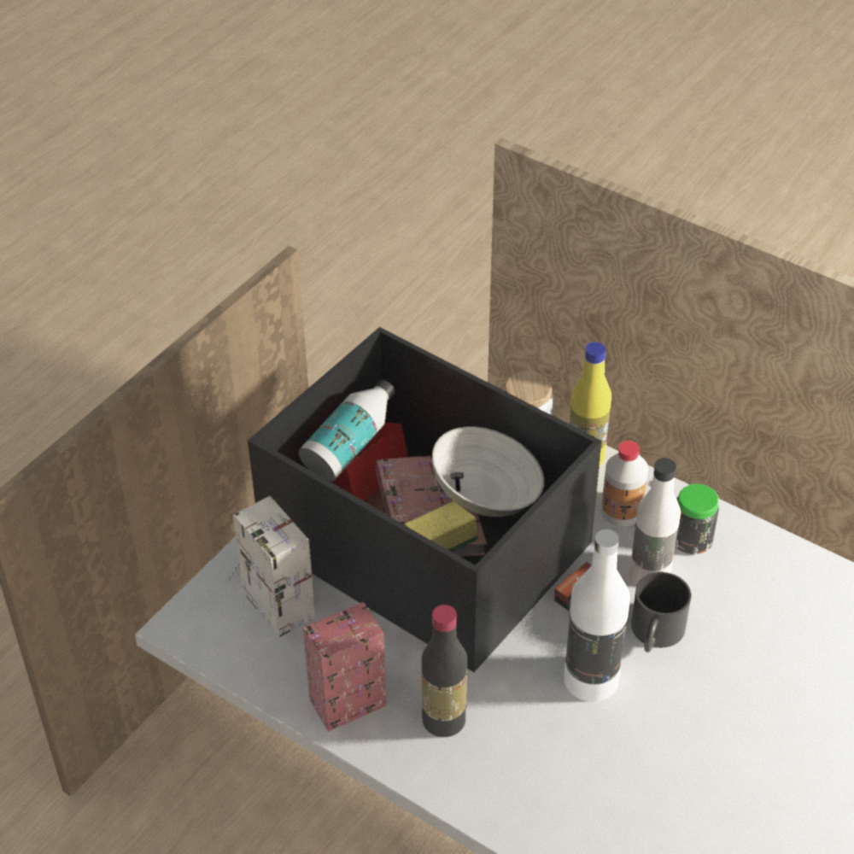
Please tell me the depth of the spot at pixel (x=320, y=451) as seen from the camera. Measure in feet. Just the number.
7.7
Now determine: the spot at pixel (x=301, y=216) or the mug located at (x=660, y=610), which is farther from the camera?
spot at pixel (x=301, y=216)
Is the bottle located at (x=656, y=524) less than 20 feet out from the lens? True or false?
True
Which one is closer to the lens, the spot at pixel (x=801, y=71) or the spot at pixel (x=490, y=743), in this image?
spot at pixel (x=490, y=743)
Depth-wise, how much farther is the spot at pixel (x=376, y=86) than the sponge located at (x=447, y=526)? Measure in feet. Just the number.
7.3
